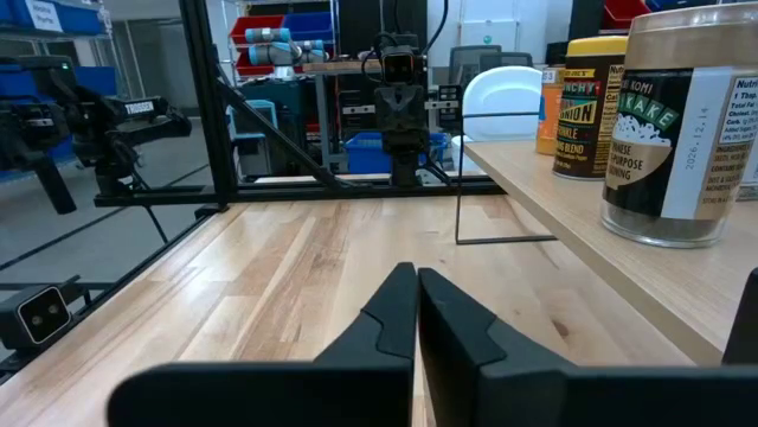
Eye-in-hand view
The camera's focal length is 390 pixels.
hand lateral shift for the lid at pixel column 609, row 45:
15 cm to the right
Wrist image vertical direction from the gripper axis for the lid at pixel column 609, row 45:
Up
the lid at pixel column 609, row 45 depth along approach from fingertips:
21 cm
